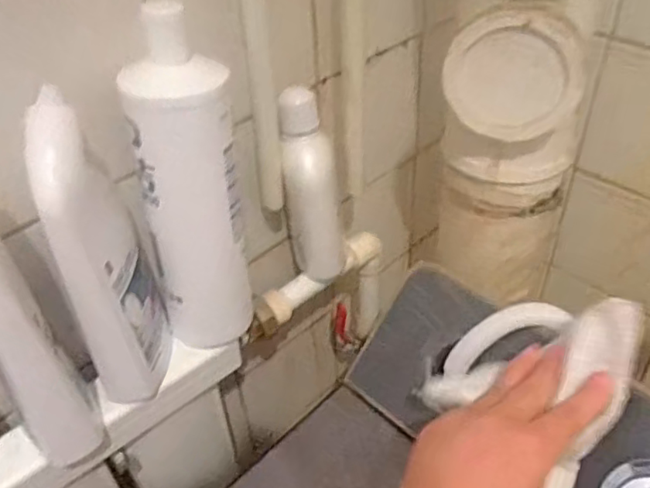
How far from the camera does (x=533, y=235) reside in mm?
585

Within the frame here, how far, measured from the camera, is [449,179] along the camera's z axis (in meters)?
0.584

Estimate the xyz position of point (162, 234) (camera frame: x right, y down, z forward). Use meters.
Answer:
(-0.122, -0.007, 0.448)

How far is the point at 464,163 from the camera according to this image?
0.545 m

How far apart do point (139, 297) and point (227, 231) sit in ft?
0.273

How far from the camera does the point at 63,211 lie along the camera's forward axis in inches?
14.26

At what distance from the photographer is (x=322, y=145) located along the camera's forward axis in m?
0.533

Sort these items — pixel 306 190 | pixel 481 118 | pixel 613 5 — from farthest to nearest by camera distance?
pixel 613 5 → pixel 306 190 → pixel 481 118

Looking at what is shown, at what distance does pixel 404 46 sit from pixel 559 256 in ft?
1.114

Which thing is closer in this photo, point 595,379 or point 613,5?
point 595,379

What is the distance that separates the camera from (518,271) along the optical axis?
1.974 feet

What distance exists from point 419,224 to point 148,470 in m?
0.478

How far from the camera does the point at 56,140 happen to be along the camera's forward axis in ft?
1.166

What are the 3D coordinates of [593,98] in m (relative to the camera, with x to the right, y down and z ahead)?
(0.291, -0.157, 0.651)

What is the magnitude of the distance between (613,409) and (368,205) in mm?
407

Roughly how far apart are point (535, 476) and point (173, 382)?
0.970ft

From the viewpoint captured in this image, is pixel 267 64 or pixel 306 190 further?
pixel 306 190

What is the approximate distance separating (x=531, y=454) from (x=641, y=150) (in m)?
0.442

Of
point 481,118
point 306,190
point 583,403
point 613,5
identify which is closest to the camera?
point 583,403

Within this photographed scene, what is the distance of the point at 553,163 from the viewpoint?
0.534 m

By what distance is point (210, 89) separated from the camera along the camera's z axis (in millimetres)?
397

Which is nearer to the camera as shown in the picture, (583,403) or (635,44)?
(583,403)

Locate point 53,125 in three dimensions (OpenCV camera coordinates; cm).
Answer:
(-15.9, -6.9, 35.1)
